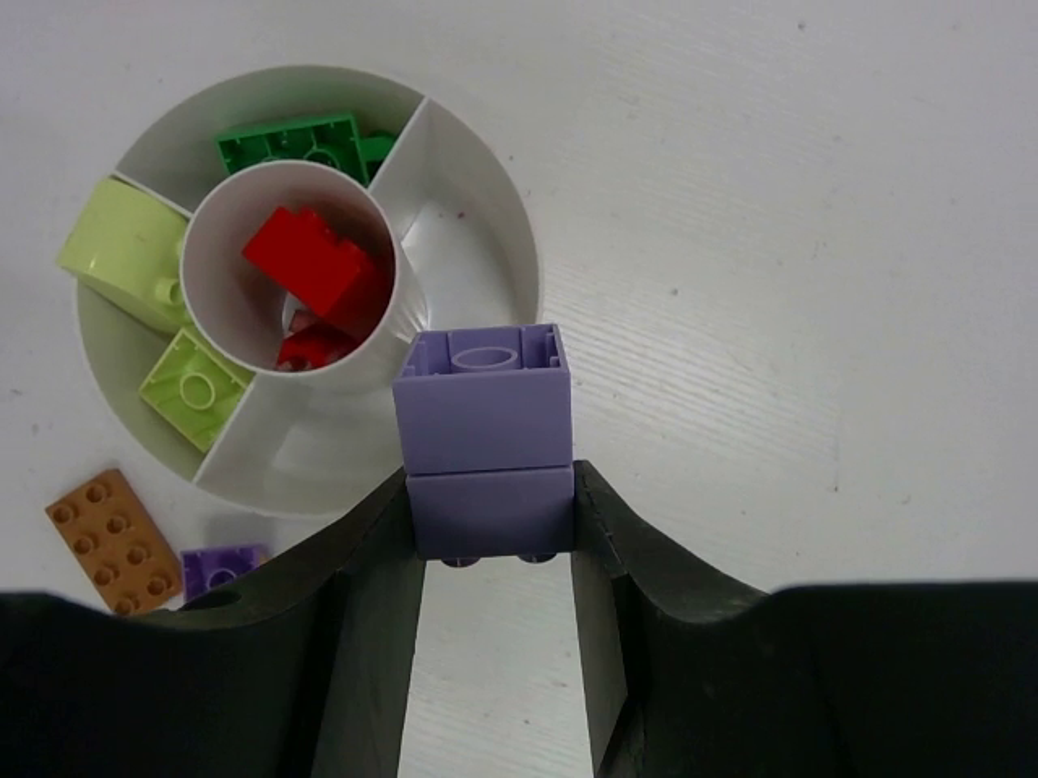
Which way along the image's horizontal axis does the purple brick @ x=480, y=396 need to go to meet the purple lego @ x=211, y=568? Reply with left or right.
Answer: left
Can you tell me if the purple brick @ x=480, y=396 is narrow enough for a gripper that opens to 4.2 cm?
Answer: Yes.
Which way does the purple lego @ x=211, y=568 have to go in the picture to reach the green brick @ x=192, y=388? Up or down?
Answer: up
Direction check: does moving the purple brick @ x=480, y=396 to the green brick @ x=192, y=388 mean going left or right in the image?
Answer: left
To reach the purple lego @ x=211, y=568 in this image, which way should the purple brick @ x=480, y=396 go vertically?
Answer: down
